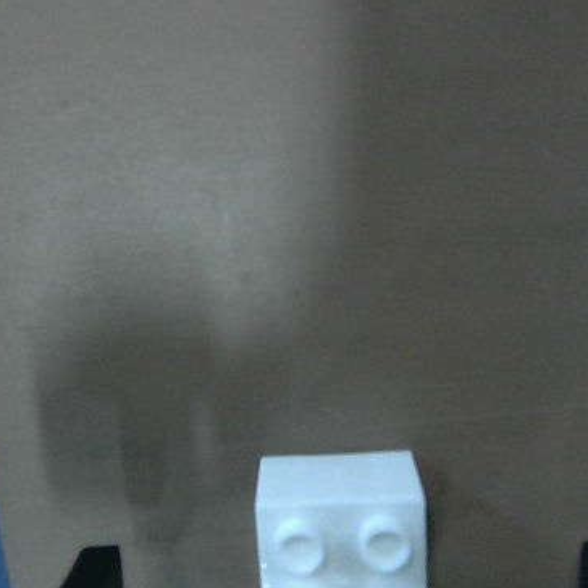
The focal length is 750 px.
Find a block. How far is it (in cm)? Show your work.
Pixel: (341, 519)
Endpoints: (259, 554), (425, 547)
Size in the image = √((425 - 259)² + (554 - 547)²) = 166 px
True size ≈ 3.1 cm
Distance = focal length · true size / size in the image = 750 · 3.1 / 166 = 14.0 cm
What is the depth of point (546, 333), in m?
0.15
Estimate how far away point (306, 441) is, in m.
0.15
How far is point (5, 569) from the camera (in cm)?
16.1
